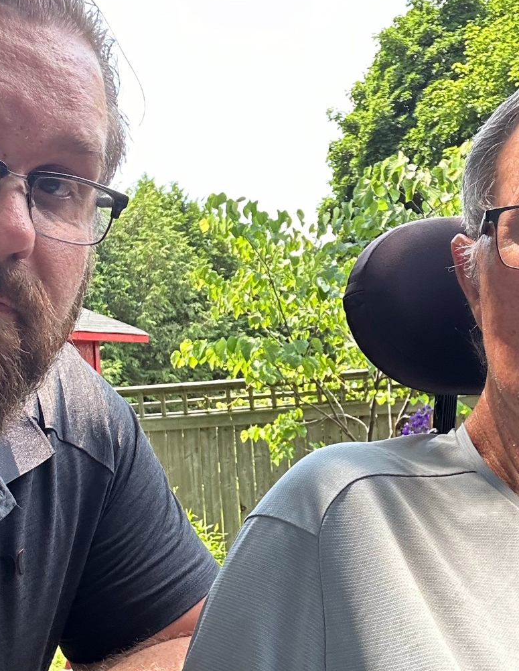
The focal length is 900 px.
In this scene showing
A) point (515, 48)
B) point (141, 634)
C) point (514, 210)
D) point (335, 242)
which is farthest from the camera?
point (515, 48)

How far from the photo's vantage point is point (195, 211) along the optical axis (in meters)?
4.97

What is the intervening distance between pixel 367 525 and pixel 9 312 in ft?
1.83

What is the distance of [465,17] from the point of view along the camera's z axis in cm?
2460

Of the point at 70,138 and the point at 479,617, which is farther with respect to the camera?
the point at 70,138

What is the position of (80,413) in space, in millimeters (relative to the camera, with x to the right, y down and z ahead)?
(-299, 132, 1520)

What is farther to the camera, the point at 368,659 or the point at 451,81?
the point at 451,81

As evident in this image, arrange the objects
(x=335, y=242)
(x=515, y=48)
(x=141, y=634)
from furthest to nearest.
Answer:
(x=515, y=48), (x=335, y=242), (x=141, y=634)

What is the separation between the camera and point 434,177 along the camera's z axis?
13.9 ft

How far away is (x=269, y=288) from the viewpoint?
16.6 feet

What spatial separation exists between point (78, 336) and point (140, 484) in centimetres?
684

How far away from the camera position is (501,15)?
73.0ft

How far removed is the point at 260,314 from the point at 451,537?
13.5ft

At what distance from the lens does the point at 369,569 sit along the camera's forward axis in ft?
3.38

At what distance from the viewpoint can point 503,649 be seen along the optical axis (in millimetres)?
1008

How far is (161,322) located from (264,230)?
69.0ft

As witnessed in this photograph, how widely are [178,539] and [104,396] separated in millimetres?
284

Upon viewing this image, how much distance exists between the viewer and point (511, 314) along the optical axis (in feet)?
3.92

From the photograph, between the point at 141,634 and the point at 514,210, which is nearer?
the point at 514,210

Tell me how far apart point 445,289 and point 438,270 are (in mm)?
31

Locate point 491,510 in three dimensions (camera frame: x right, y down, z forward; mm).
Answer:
(302, 228, 1152)

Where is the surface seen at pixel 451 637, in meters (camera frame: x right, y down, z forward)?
(0.22, 0.34, 1.00)

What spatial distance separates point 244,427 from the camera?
7.47 meters
